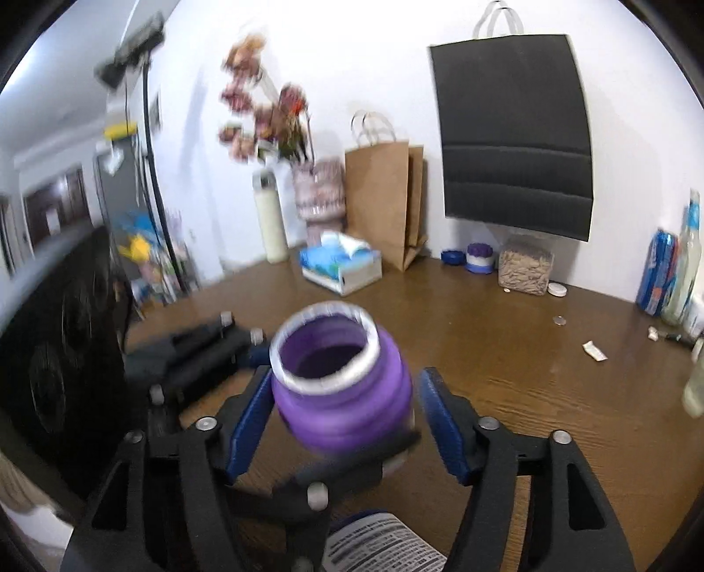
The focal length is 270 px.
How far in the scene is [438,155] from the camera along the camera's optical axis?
486 millimetres

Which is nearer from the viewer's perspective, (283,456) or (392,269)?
(283,456)

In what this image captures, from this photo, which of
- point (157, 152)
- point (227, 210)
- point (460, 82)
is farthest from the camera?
point (157, 152)

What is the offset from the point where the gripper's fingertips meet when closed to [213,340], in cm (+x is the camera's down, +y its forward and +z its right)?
(-1.3, 1.3, -7.9)

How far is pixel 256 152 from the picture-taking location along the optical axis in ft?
1.92

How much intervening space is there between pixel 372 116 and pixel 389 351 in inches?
24.28

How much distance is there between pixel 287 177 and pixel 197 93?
2.791ft

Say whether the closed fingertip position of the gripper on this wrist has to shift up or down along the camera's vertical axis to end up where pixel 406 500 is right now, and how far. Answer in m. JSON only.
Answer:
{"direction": "down", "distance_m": 0.119}

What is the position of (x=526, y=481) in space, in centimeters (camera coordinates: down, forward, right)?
(15.1, 14.9, 14.7)

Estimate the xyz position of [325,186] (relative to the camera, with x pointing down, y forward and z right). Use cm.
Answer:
(-26.6, 60.1, -5.4)

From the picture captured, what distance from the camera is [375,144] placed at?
509 mm

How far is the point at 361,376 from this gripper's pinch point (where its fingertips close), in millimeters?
40

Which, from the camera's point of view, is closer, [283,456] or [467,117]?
[283,456]

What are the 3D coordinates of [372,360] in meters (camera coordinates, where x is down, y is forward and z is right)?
(0.021, 0.092, 0.008)

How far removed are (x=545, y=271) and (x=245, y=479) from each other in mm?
511

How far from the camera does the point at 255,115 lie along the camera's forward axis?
1.535ft

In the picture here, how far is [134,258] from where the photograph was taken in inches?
75.80

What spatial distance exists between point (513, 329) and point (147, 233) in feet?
8.60

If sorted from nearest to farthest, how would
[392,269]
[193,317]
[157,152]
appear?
1. [193,317]
2. [392,269]
3. [157,152]

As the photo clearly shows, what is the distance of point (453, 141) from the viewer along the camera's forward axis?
36.1cm

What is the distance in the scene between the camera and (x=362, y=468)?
0.295 ft

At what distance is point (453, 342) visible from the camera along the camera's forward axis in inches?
12.94

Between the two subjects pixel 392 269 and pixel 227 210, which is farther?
pixel 227 210

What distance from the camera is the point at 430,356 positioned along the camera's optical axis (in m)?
0.31

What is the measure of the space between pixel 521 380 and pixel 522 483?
0.13 meters

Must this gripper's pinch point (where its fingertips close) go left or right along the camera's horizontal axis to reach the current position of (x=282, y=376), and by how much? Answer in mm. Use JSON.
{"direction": "left", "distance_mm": 26}

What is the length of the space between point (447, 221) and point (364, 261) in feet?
0.74
